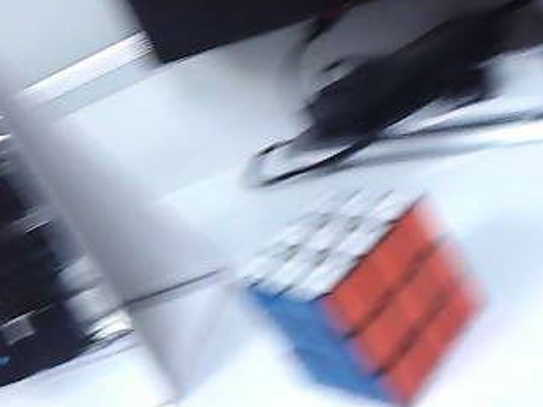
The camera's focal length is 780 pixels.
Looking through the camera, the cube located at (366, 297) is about 26.1 cm away.
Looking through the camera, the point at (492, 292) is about 30.5 cm away.
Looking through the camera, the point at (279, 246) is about 30.1 cm away.
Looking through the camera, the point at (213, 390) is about 35.4 cm away.
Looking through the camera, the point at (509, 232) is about 33.3 cm away.
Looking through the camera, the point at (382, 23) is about 59.3 cm away.
